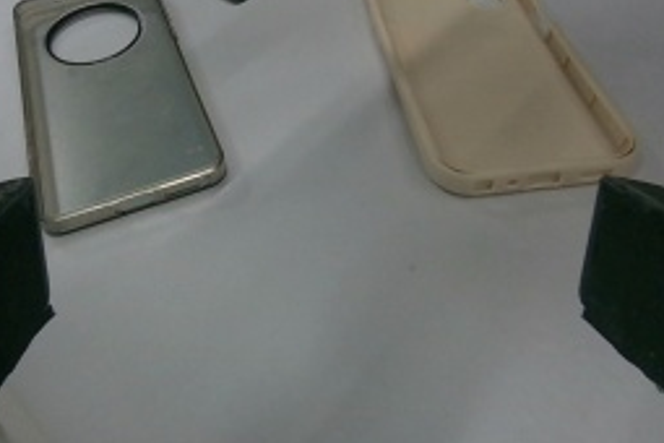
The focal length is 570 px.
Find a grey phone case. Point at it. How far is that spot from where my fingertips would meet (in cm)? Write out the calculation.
Where the fingertips would meet: at (316, 194), depth ≈ 11.4 cm
Grey phone case: at (123, 149), depth ≈ 25.5 cm
Forward = object depth - fingertip depth = 25.5 - 11.4 = 14.1 cm
Right of the fingertips ≈ -7.5 cm
Down from the fingertips ≈ -1.1 cm
Straight-line distance = √(forward² + right² + down²) = √(14.1² + (-7.5)² + (-1.1)²) = 16.0 cm
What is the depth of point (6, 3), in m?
0.350
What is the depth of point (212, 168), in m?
0.243
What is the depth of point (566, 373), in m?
0.175
